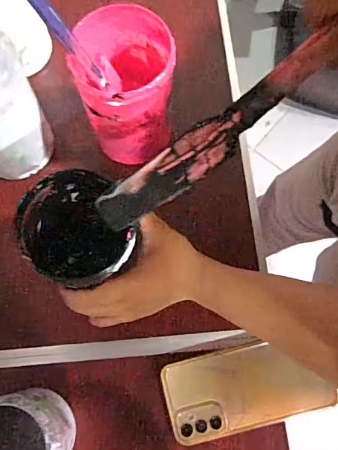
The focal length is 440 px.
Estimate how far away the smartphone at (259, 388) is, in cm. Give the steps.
Edge pixels: (172, 431), (333, 387)
Actual size parallel to the image plane ≈ 16.7 cm
Size in pixels = √((333 - 172)² + (431 - 387)²) = 167 px
Distance from the camera = focal length · actual size / size in pixels = 440 · 16.7 / 167 = 44.0 cm
